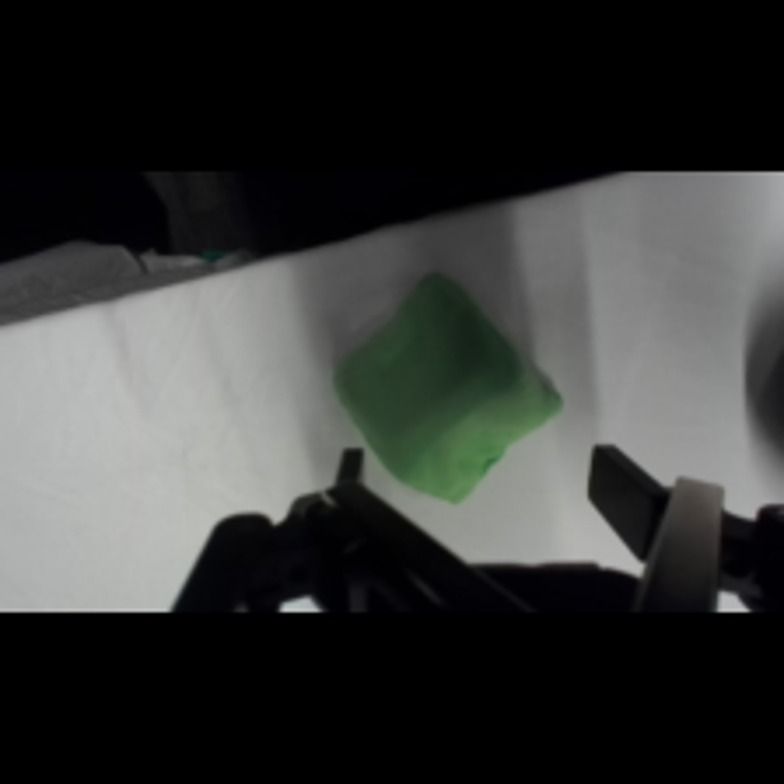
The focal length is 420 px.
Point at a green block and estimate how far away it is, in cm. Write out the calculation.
Position in the image: (439, 393)
Edges: (381, 333), (499, 457)
Span in pixels = sqrt((499 - 381)^2 + (457 - 333)^2) = 171 px
True span ≈ 8.9 cm
Depth = focal length * true span / span in pixels = 420 * 8.9 / 171 = 21.9 cm
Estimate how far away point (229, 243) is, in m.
1.131
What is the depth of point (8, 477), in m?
0.233
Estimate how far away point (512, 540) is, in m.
0.239
